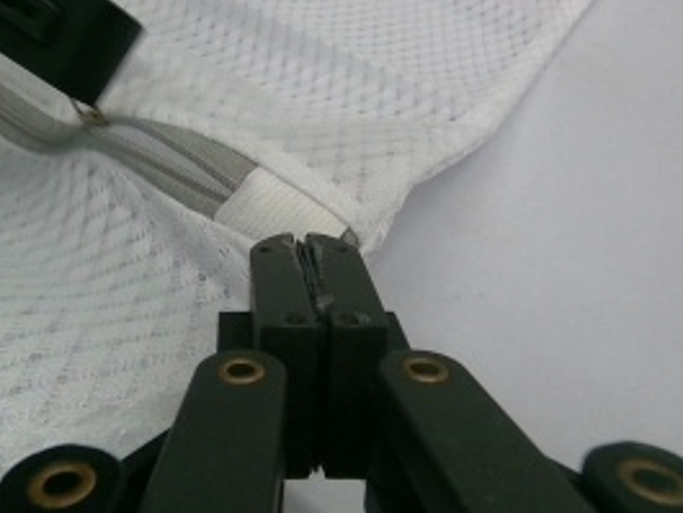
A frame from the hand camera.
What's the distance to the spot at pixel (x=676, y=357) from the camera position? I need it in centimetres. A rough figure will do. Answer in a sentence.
The spot at pixel (x=676, y=357) lies at roughly 17 centimetres from the camera.

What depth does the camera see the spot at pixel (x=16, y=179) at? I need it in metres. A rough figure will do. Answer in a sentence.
From where the picture was taken, the spot at pixel (x=16, y=179) is about 0.16 metres away.

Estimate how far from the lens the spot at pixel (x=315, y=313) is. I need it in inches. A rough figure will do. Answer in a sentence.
The camera is separated from the spot at pixel (x=315, y=313) by 3 inches.

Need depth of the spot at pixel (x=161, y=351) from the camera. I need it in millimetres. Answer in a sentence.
The spot at pixel (x=161, y=351) sits 117 millimetres from the camera.

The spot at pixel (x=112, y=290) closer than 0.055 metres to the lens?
nope

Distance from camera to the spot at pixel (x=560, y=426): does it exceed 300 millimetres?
nope

